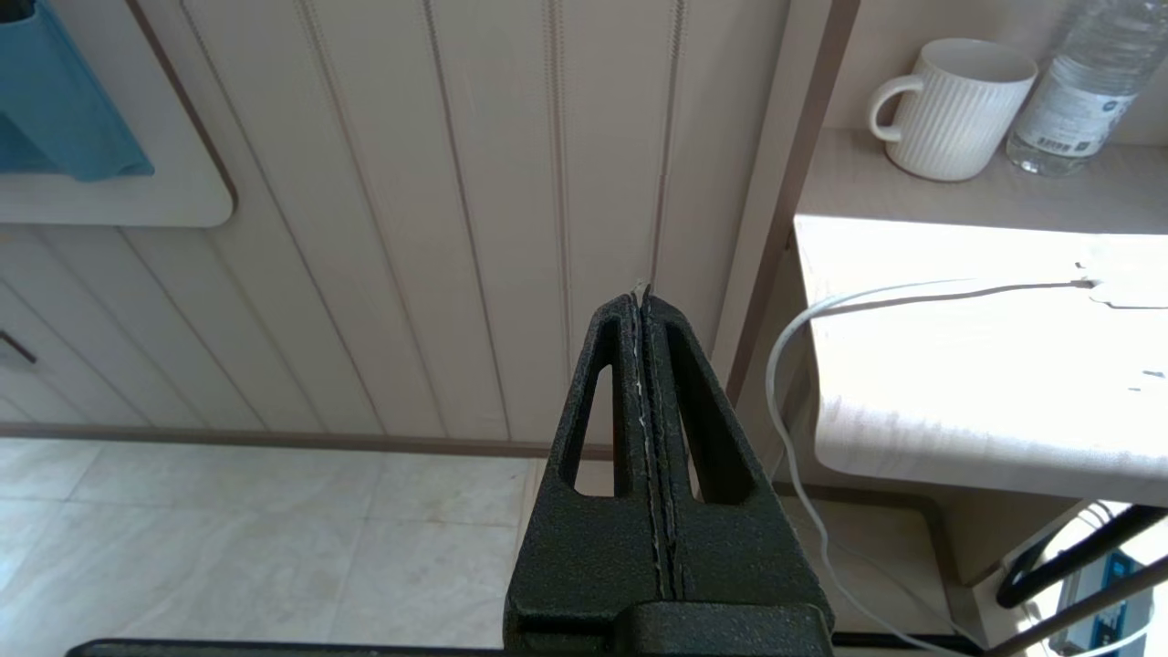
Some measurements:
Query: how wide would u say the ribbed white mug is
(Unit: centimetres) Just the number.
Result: 10.3
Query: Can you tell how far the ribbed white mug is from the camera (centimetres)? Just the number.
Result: 48.3
